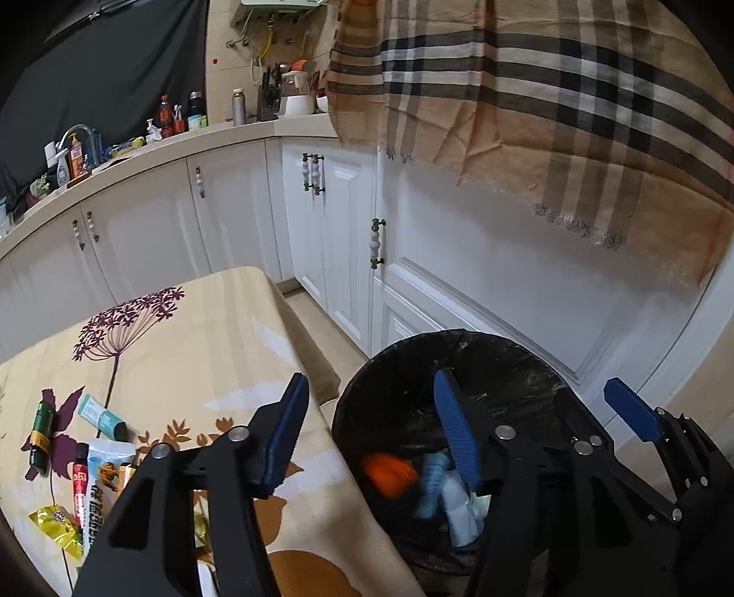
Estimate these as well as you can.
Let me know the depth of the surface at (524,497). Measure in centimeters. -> about 5.1 cm
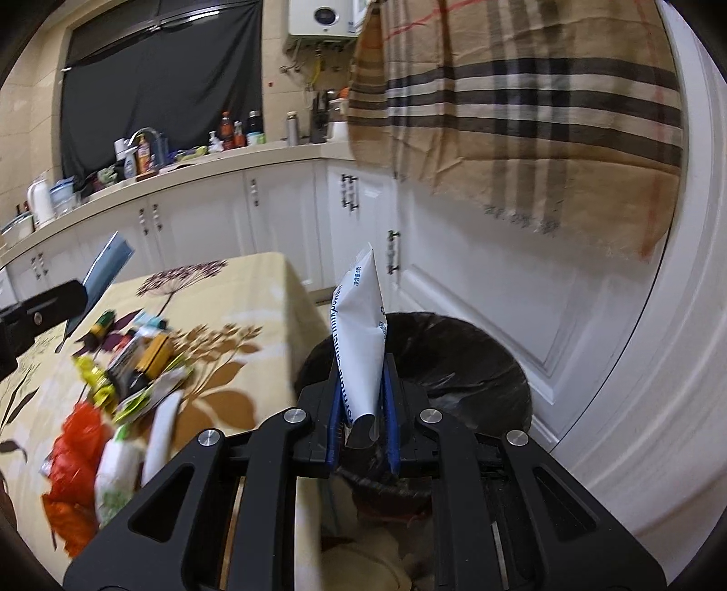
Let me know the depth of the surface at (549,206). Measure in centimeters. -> about 24.9 cm
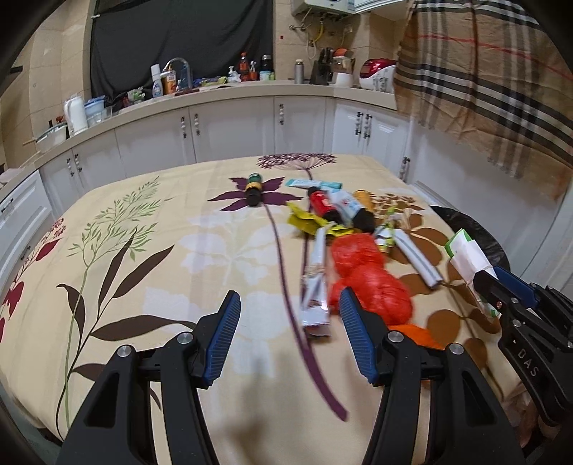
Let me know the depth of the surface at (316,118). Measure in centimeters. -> about 108.1 cm
